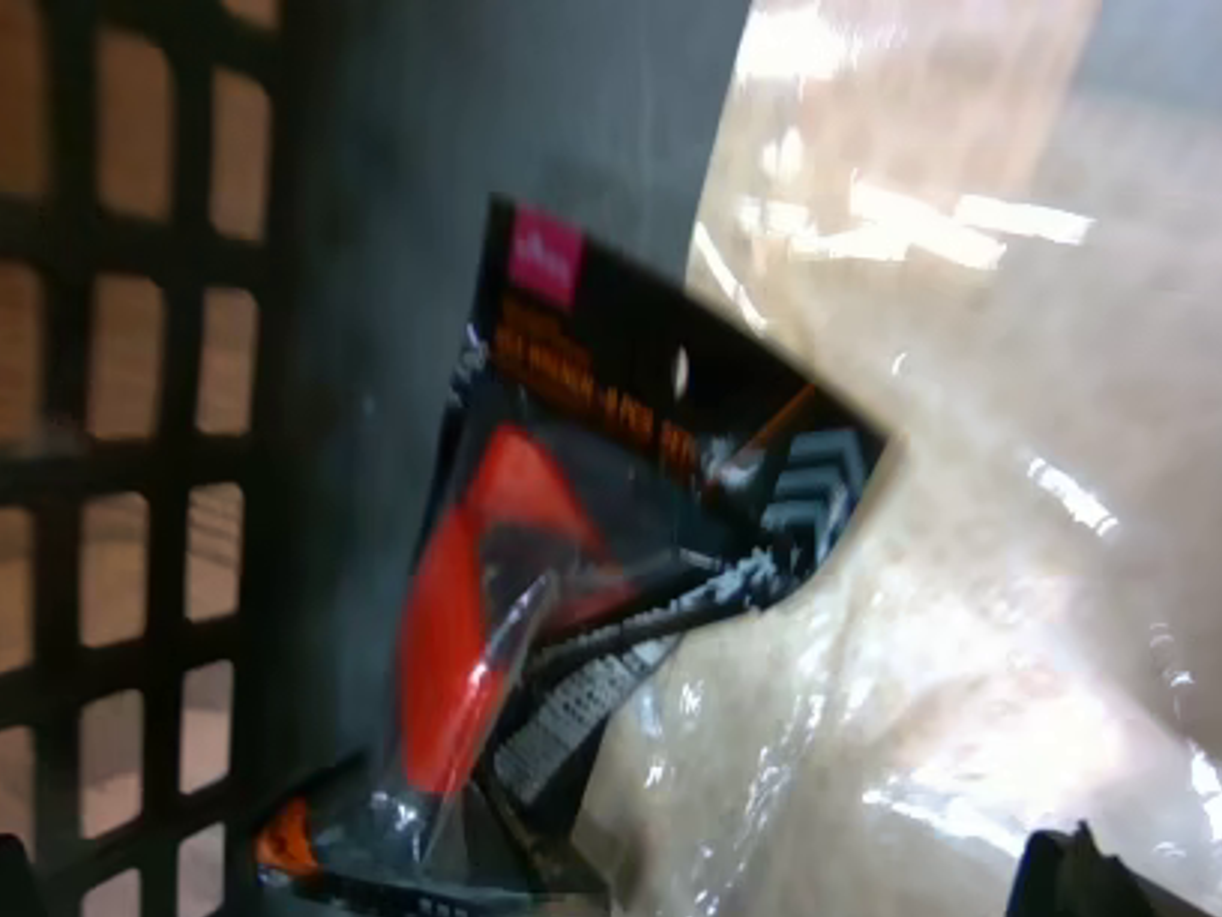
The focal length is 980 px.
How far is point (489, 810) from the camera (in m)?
0.170
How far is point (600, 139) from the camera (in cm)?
17.0
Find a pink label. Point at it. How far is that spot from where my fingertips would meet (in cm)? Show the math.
Where the fingertips would meet: at (518, 886), depth ≈ 9.5 cm
Pink label: at (543, 259), depth ≈ 16.5 cm
Ahead = object depth − fingertip depth = 16.5 − 9.5 = 7.0 cm
Right of the fingertips ≈ 0.4 cm
Down from the fingertips ≈ -8.2 cm
Straight-line distance = √(ahead² + right² + down²) = √(7.0² + 0.4² + (-8.2)²) = 10.8 cm
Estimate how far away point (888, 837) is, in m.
0.153
